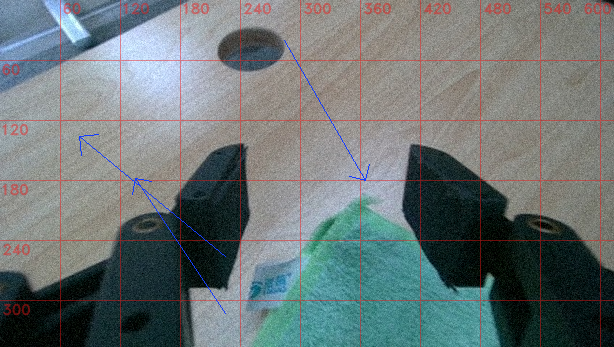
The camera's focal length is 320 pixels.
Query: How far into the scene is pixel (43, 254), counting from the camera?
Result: 6.1in
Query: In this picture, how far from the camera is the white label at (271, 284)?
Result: 5.8in
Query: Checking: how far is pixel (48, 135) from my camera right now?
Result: 7.6in
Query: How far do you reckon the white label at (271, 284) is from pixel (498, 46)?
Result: 9.3in
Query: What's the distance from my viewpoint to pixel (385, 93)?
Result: 8.3in
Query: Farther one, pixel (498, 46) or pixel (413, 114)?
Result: pixel (498, 46)
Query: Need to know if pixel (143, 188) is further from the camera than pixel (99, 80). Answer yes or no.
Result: no
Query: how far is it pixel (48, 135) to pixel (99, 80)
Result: 2.0in
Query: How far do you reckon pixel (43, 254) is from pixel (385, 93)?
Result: 8.4in
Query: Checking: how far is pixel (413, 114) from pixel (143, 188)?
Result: 6.6in
